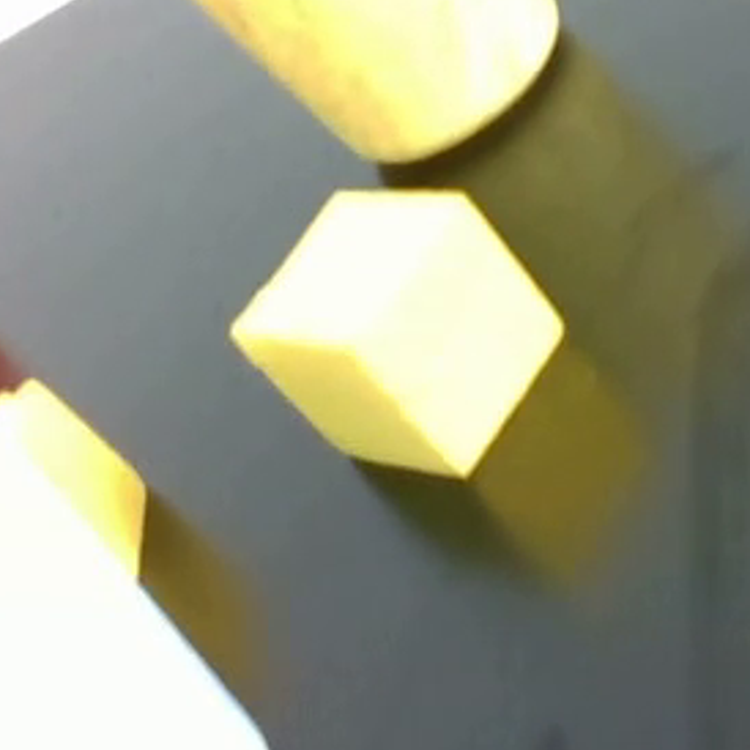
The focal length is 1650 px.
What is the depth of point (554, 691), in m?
0.21
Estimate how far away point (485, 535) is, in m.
0.24
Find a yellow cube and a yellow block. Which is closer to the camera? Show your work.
Yellow cube: pixel (406, 332), depth: about 23.6 cm
Yellow block: pixel (64, 447), depth: about 28.9 cm
Comparison: 23.6 < 28.9
Closer: yellow cube
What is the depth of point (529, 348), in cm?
25.4
